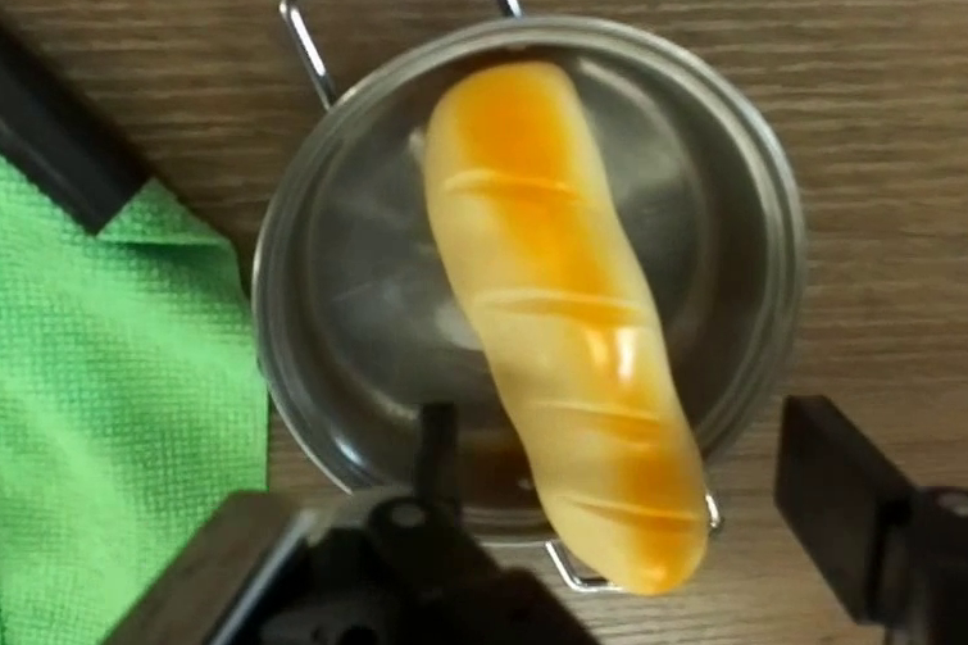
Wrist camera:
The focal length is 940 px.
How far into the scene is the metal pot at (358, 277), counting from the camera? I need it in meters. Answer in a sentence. The range from the camera to the metal pot at (358, 277) is 0.191 m.
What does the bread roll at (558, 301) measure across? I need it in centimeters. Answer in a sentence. In reality, the bread roll at (558, 301) is 3.2 cm wide.
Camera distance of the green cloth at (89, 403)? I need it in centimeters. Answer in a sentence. The green cloth at (89, 403) is at a depth of 18.9 cm.
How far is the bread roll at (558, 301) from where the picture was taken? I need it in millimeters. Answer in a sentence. The bread roll at (558, 301) sits 160 mm from the camera.
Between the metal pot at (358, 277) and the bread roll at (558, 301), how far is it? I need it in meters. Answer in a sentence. The 3D distance between the bread roll at (558, 301) and the metal pot at (358, 277) comes to 0.049 m.
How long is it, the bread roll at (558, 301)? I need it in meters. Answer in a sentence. Measured along its longest side, the bread roll at (558, 301) is about 0.097 m.
